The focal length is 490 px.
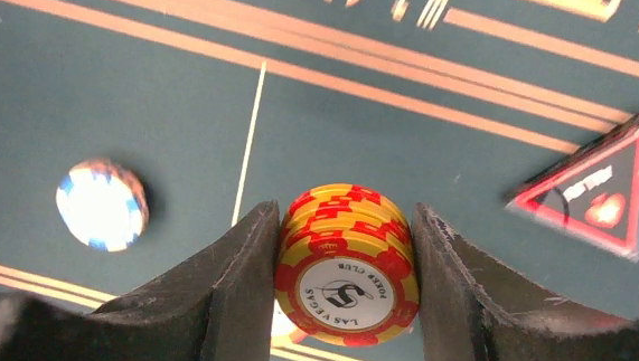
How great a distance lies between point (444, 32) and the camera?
0.191m

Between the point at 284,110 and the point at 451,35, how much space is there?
0.078 metres

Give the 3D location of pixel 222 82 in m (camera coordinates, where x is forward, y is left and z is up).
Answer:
(0.214, 0.042, 0.043)

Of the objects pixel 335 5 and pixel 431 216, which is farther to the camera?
pixel 335 5

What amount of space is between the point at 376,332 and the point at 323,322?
0.049ft

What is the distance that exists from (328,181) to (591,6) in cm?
13.2

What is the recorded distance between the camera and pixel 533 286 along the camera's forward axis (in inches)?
3.30

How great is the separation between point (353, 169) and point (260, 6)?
8.1cm

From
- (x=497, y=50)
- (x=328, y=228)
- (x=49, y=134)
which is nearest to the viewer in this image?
(x=328, y=228)

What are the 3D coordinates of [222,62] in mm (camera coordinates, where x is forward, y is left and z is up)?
(210, 42, 51)

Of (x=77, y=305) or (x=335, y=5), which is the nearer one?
(x=335, y=5)

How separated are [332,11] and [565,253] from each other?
156 millimetres

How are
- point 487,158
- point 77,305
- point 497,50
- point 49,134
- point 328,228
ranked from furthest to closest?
1. point 77,305
2. point 49,134
3. point 487,158
4. point 497,50
5. point 328,228

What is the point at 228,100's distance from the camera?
0.217 metres

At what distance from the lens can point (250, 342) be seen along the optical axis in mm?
102

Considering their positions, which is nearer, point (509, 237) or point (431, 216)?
point (431, 216)

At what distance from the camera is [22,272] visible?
0.277 meters

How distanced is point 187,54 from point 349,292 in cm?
13.3

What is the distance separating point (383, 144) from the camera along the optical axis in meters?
0.216

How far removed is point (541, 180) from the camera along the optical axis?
8.17 inches

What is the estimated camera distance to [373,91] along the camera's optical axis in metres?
0.206

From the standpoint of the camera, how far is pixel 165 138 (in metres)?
0.229

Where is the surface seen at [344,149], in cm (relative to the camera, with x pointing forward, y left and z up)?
(21.9, -1.1, 1.4)
